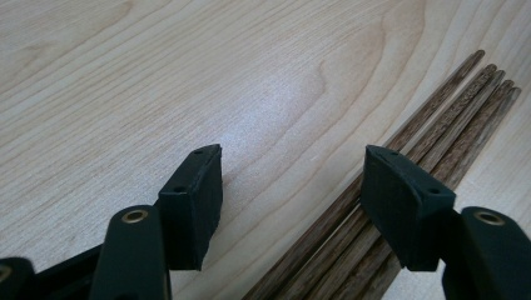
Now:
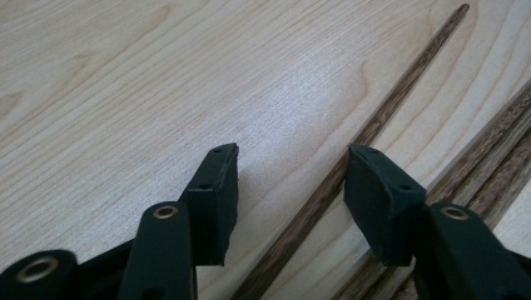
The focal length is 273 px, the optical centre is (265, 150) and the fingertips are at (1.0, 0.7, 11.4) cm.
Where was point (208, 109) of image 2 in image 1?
[168, 103]
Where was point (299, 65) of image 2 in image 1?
[260, 63]
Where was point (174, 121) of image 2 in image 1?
[132, 115]
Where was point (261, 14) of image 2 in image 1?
[224, 14]
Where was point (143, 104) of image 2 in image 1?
[99, 97]
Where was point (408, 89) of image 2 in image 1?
[363, 87]
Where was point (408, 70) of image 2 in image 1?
[363, 70]
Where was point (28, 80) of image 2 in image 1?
out of view
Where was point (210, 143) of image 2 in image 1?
[168, 137]
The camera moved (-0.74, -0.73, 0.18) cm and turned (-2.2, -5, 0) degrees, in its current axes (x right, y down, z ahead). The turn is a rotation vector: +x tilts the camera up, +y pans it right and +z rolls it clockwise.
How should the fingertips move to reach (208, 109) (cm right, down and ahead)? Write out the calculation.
Same point in image 1: (168, 103)
Lens distortion: small
Without the rotation = (168, 103) rotated by (2.2, 5, 0) degrees = (193, 94)
Parallax in x = 193 - 208 = -15 px
Pixels from centre = 193 - 265 = -72 px
Depth = (focal length × move right - pixels from centre × move ahead) / parallax = (273 × (-0.74) - (-72) × 0.18) / (-15) = (-202.02 - (-12.96)) / (-15) = -189.06 / (-15) = 12.6 cm
Right of the camera = (x - centre x) × depth / focal length = (208 - 265) × 12.6 / 273 = -2.6 cm
Down from the camera = (y - centre y) × depth / focal length = (109 - 150) × 12.6 / 273 = -1.9 cm
From the fingertips = (right, down, depth) - fingertips = (-2.6, -1.9, 12.6) - (1.0, 0.7, 11.4) = (-3.6, -2.6, 1.2) cm
Between the fingers? no
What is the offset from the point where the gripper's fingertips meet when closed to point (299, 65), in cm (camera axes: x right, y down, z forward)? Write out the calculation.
Same point in image 1: (260, 63)
Lens distortion: small
Without the rotation = (260, 63) rotated by (2.2, 5, 0) degrees = (284, 51)
Parallax in x = 284 - 299 = -15 px
Pixels from centre = 284 - 265 = 19 px
Depth = (focal length × move right - pixels from centre × move ahead) / parallax = (273 × (-0.74) - 19 × 0.18) / (-15) = (-202.02 - 3.42) / (-15) = -205.44 / (-15) = 13.7 cm
Right of the camera = (x - centre x) × depth / focal length = (299 - 265) × 13.7 / 273 = 1.7 cm
Down from the camera = (y - centre y) × depth / focal length = (65 - 150) × 13.7 / 273 = -4.3 cm
From the fingertips = (right, down, depth) - fingertips = (1.7, -4.3, 13.7) - (1.0, 0.7, 11.4) = (0.7, -5.0, 2.3) cm
Between the fingers? no
